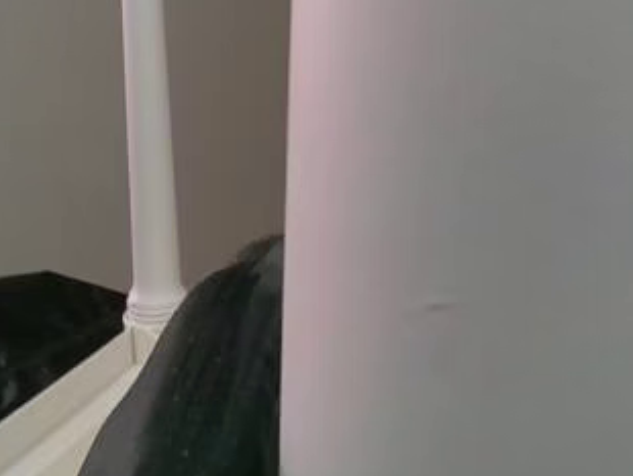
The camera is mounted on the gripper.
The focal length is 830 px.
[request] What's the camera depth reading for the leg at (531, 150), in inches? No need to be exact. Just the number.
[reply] 2
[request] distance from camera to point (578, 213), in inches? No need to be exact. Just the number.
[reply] 2
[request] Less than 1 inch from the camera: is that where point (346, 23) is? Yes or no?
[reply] no
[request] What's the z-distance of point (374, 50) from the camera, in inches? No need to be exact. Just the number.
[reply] 2
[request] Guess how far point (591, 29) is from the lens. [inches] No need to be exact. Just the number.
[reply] 2
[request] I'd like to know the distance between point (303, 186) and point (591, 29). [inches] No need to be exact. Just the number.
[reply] 1
